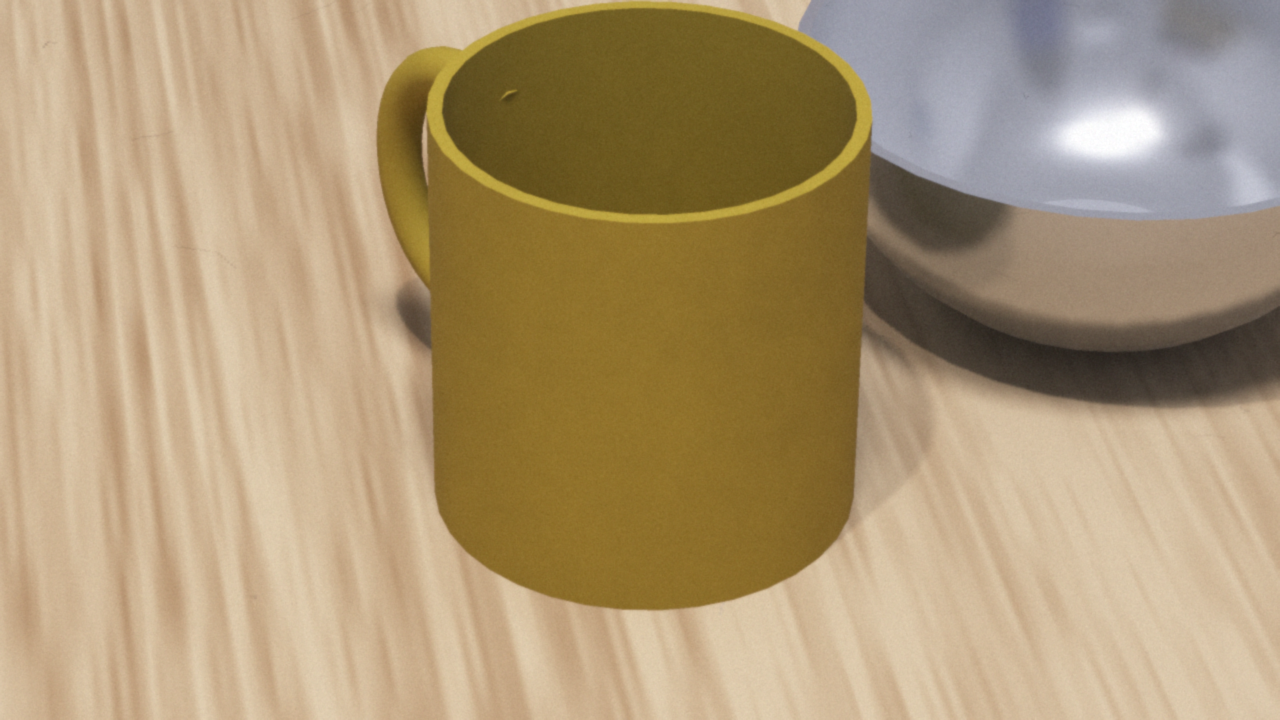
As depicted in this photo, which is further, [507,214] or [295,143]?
[295,143]

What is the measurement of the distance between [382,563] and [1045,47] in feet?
0.741

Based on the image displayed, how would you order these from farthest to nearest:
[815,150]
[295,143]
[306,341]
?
[295,143], [306,341], [815,150]

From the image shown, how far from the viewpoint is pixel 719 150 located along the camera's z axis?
2.736 ft

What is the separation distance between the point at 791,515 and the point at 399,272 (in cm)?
14.4

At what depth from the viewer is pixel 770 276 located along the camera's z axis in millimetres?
762

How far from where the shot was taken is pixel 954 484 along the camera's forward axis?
83.6 cm

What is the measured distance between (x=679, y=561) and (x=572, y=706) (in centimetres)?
4.0

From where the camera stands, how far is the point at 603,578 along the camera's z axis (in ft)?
2.608

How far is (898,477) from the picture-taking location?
2.749ft

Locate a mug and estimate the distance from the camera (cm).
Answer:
(637,333), 76.2 cm

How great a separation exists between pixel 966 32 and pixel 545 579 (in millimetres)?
202

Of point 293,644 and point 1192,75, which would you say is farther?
point 1192,75

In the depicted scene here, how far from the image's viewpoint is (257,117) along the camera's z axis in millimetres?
961

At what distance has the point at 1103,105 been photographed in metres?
0.936

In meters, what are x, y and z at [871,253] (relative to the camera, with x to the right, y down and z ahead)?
(0.053, -0.024, 0.912)

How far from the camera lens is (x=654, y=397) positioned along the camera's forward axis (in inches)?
30.31

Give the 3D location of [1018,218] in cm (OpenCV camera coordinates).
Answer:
(7.8, -2.9, 82.1)
